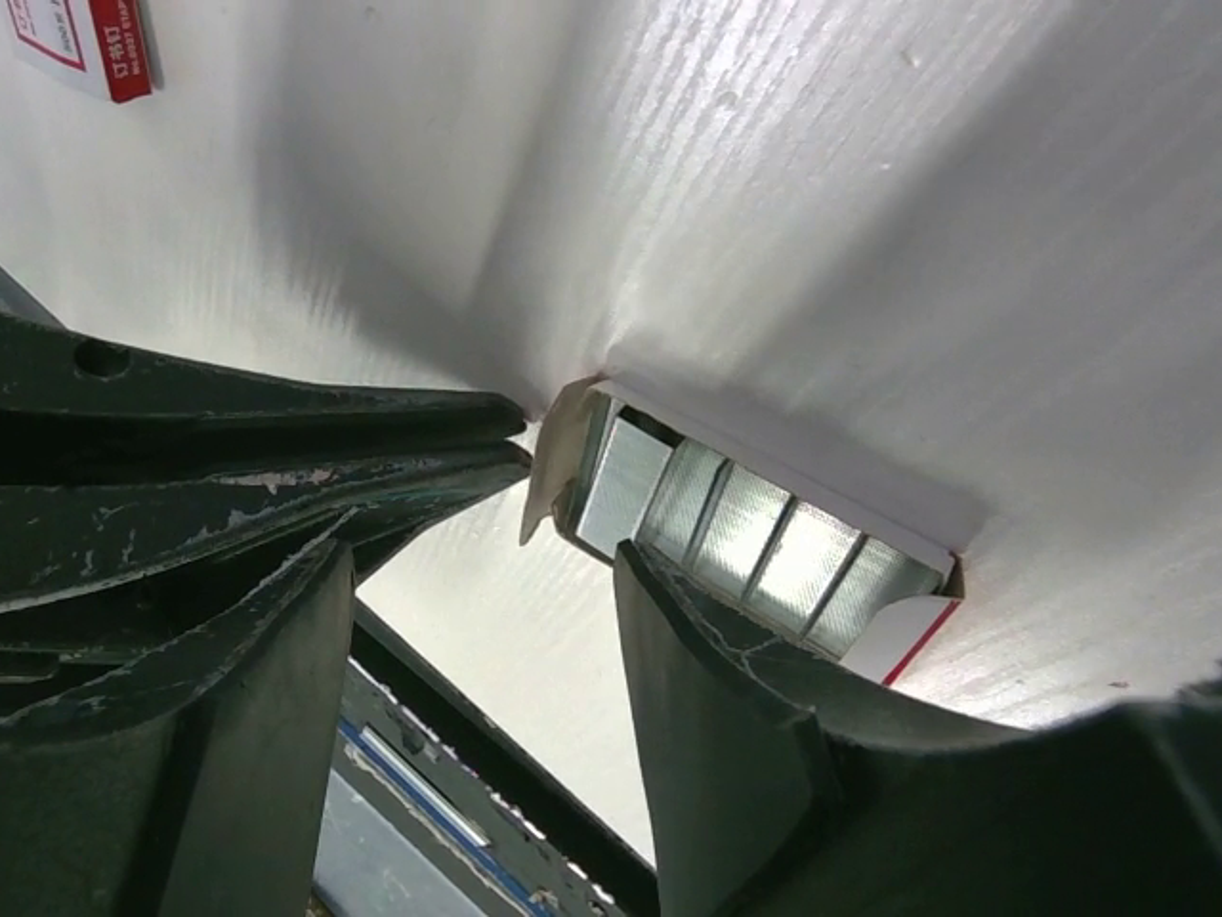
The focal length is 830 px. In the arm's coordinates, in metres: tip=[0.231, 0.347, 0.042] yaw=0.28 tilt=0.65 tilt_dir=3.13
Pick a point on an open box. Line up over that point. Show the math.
Open box: at (907, 640)
Spot straight below the gripper: (572, 464)
Offset right in the image ≈ 0.068 m
Offset up in the image ≈ -0.008 m
Image right, in the arm's axes = (cos(yaw), sin(yaw)) = (cos(0.28), sin(0.28)) = (0.961, 0.276)
Image up, in the arm's axes = (-sin(yaw), cos(yaw)) = (-0.276, 0.961)
Move = offset right × image right + offset up × image up = 0.068 × (0.961, 0.276) + (-0.008) × (-0.276, 0.961) = (0.068, 0.011) m
Goal = tip + move = (0.231, 0.347) + (0.068, 0.011) = (0.299, 0.358) m
Distance to move = √(0.068² + 0.011²) = 0.069 m
Lined up to begin with (within 0.02 m)? 0.069 ≥ 0.02, so no
